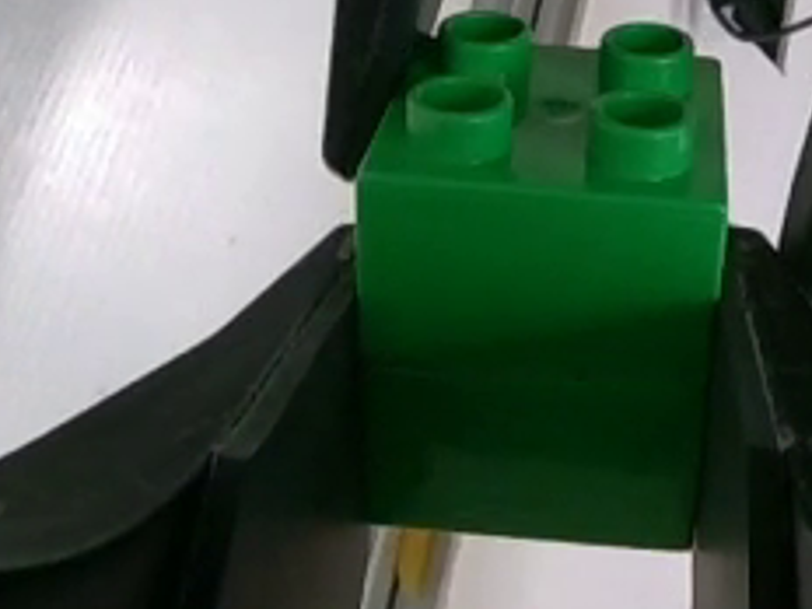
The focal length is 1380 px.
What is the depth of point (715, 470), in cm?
9.1
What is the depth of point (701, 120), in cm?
12.8
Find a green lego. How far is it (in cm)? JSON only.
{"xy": [540, 187], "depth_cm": 11.5}
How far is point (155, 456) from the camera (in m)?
0.09
